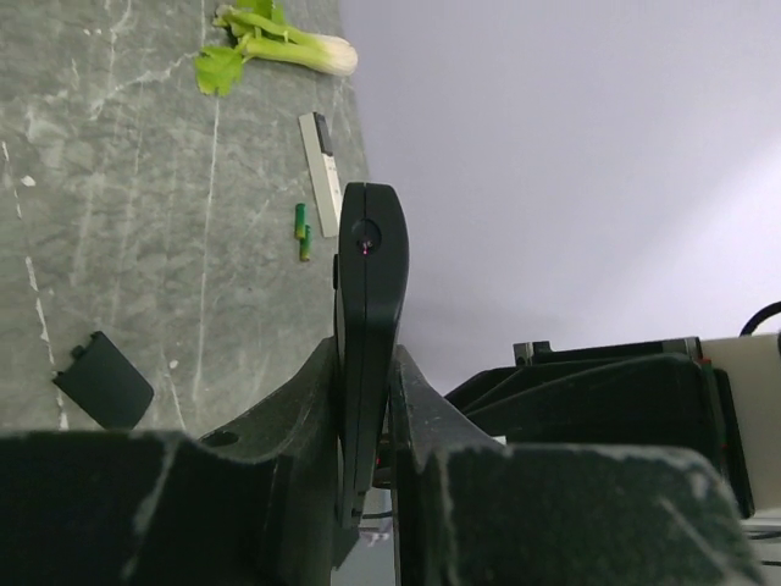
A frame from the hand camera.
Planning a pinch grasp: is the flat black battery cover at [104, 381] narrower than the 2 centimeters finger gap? No
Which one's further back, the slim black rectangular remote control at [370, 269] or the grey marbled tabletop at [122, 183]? The grey marbled tabletop is the farther one.
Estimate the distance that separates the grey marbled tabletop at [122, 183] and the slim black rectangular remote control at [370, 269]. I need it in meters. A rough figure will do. Just about 0.30 meters.
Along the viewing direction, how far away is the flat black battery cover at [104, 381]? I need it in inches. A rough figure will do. 11 inches.
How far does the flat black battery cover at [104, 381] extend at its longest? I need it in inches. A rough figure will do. Maybe 2 inches.
